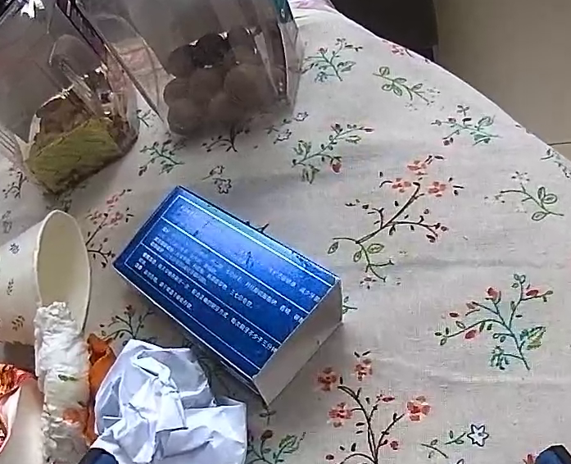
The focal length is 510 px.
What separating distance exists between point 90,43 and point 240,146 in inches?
5.53

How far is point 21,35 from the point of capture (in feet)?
0.847

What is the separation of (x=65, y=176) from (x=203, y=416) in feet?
0.736

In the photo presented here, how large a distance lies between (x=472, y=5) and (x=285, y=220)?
0.635 metres

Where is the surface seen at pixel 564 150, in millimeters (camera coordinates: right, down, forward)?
(332, -110, 543)

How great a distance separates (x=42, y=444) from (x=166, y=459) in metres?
0.086

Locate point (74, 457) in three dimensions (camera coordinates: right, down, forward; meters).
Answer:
(-0.118, 0.117, 0.239)

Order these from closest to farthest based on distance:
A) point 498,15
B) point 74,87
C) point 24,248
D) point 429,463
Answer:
point 429,463 < point 24,248 < point 74,87 < point 498,15

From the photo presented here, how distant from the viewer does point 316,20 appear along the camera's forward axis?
367mm

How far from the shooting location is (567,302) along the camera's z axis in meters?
0.207

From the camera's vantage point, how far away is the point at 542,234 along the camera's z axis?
228mm

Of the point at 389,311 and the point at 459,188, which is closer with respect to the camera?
the point at 389,311

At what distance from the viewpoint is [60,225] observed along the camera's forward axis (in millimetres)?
293

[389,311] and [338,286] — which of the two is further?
[389,311]

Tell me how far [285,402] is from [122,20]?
219mm

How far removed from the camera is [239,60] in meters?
0.283

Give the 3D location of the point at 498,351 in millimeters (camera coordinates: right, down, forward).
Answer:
(95, 52, 208)

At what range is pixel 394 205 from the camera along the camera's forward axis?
26.3cm

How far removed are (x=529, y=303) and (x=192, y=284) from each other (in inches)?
6.15

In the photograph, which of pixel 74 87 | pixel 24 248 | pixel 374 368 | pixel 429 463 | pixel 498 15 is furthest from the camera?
pixel 498 15

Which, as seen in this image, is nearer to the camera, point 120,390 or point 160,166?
point 120,390

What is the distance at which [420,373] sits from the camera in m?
0.215

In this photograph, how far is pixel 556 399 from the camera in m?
0.188
